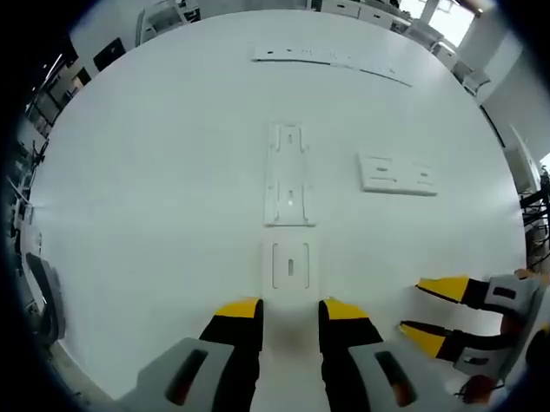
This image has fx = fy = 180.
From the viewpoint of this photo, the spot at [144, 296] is 0.12 m away.
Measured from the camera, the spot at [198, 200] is 0.15 m away.
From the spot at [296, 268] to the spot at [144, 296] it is 0.14 m.
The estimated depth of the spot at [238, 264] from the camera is 0.13 m.
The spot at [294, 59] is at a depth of 0.22 m.
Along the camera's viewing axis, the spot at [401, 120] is 0.18 m out.
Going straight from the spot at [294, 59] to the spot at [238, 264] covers 0.30 m.
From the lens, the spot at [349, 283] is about 0.13 m away.
